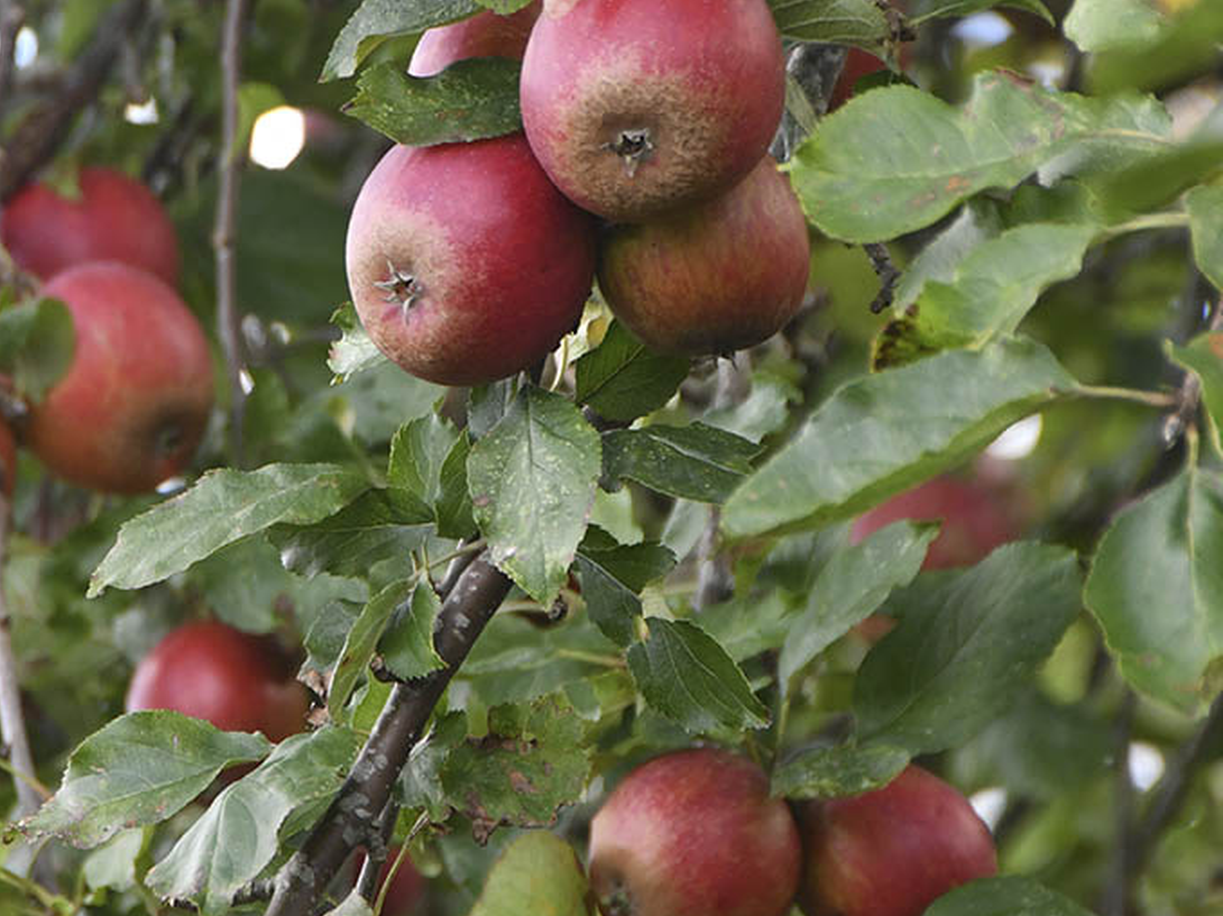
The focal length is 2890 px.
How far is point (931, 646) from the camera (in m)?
0.907
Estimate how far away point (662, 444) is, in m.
0.777
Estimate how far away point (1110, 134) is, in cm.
72.7
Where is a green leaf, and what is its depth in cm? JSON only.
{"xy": [895, 433], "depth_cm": 67.1}
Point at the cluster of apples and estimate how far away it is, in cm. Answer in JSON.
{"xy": [581, 164], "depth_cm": 72.5}
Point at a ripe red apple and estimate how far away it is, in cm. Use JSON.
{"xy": [652, 82], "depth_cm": 71.8}
